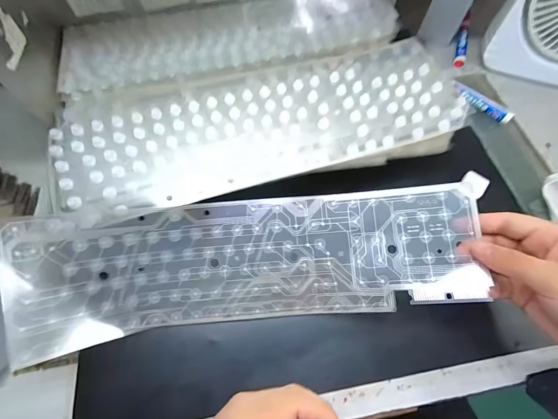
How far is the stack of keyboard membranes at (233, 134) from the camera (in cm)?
30.3
